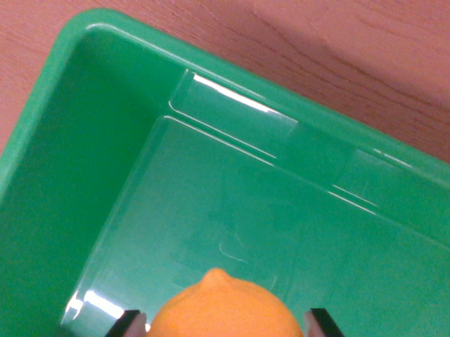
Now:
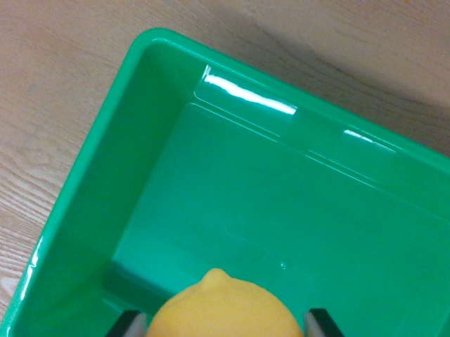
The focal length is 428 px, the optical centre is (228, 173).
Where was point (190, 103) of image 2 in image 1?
[164, 116]
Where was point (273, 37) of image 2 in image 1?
[274, 29]
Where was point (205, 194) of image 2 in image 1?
[183, 238]
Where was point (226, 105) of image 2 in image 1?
[210, 120]
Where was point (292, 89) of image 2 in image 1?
[302, 101]
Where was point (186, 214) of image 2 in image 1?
[158, 264]
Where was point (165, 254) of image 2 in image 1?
hidden
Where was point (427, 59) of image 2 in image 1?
out of view
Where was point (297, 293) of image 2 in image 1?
out of view
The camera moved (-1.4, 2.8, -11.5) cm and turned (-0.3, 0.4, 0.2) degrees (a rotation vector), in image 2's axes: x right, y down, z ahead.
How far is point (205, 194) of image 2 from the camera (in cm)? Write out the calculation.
Same point in image 1: (183, 238)
Lens distortion: small
Corrected for the turn = (183, 238) rotated by (0.3, -0.4, -0.2) degrees = (180, 236)
Disparity in y = 236 - 194 = 42 px
Pixels from centre = 236 - 173 = 63 px
Depth = (focal length * move down - pixels from centre * move ahead) / disparity = (428 * 2.8 - 63 * (-11.5)) / 42 = (1198.4 - (-724.5)) / 42 = 1922.9 / 42 = 45.8 cm
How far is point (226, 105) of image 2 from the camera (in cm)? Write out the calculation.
Same point in image 1: (210, 120)
Lens distortion: small
Corrected for the turn = (210, 120) rotated by (0.3, -0.4, -0.2) degrees = (207, 118)
Disparity in x = 207 - 226 = -19 px
Pixels from centre = 207 - 228 = -21 px
Depth = (focal length * move right - pixels from centre * move ahead) / disparity = (428 * (-1.4) - (-21) * (-11.5)) / (-19) = (-599.2 - 241.5) / (-19) = -840.7 / (-19) = 44.2 cm
